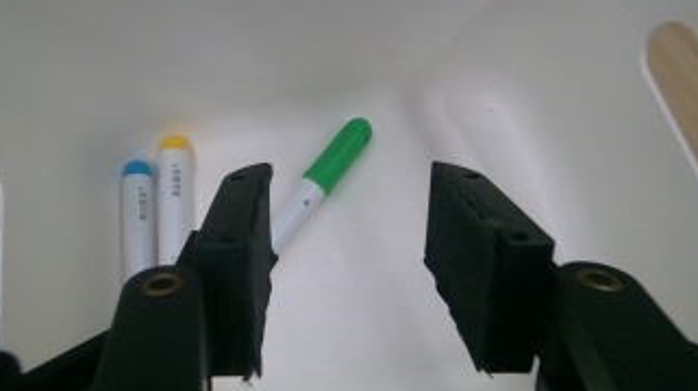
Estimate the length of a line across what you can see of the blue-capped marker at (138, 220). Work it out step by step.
Physical span ~ 1.7 cm
Edges: (120, 220), (155, 220)
Span in pixels = 155 - 120 = 35 px
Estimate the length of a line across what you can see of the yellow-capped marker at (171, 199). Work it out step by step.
Physical span ~ 1.7 cm
Edges: (157, 199), (192, 199)
Span in pixels = 192 - 157 = 35 px
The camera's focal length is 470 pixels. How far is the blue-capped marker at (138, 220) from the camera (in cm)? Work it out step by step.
Distance from the camera = focal length * physical span / span in pixels = 470 * 1.7 / 35 = 22.8 cm
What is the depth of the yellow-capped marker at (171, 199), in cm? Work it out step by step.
Distance from the camera = focal length * physical span / span in pixels = 470 * 1.7 / 35 = 22.8 cm
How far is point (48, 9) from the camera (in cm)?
16.7
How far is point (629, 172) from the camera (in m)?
0.198
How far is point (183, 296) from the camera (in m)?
0.066
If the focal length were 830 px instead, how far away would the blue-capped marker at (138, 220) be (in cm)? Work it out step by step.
Distance from the camera = focal length * physical span / span in pixels = 830 * 1.7 / 35 = 40.3 cm
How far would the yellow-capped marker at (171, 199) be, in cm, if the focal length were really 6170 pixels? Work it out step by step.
Distance from the camera = focal length * physical span / span in pixels = 6170 * 1.7 / 35 = 299.7 cm
